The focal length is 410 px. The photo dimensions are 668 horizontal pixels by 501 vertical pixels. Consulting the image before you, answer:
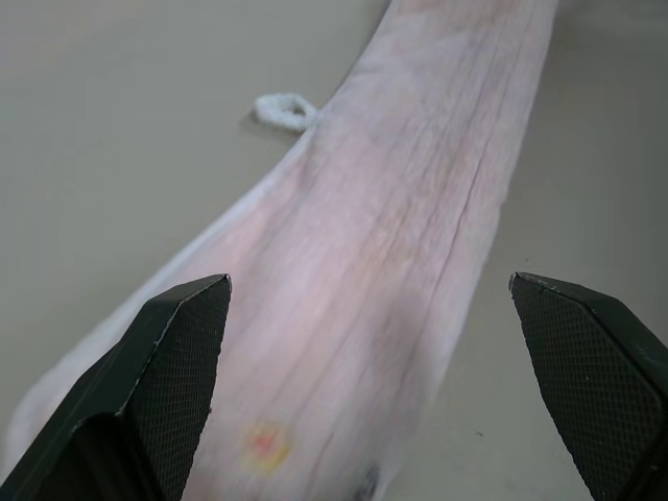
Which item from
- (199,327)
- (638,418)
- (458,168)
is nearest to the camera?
(638,418)

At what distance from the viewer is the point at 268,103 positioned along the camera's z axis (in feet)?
0.816

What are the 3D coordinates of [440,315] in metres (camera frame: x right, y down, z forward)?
(0.037, 0.022, 0.141)

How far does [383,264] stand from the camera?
0.151 metres

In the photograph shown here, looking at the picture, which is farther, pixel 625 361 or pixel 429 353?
pixel 429 353

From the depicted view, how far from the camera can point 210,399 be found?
8.8 centimetres

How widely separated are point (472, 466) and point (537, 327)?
0.046 m

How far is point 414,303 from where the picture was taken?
0.143 metres

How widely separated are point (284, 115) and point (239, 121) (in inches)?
1.05

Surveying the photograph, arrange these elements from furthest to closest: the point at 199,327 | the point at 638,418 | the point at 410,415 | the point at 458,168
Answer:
the point at 458,168 > the point at 410,415 > the point at 199,327 > the point at 638,418

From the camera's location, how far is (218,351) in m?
0.097

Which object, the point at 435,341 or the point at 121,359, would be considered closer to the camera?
the point at 121,359

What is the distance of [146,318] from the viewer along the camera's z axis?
0.235ft

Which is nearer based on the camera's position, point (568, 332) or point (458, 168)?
point (568, 332)

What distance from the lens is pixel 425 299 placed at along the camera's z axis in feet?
0.474

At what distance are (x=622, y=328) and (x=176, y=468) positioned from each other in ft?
0.262

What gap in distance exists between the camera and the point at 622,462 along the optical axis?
6.4 centimetres

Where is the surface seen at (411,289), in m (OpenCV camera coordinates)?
(0.027, 0.013, 0.146)

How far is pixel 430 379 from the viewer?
0.129m

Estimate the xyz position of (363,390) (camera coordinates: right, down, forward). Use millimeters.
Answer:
(9, 43, 127)

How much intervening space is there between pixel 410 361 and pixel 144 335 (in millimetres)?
88

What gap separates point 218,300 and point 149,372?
0.120 feet
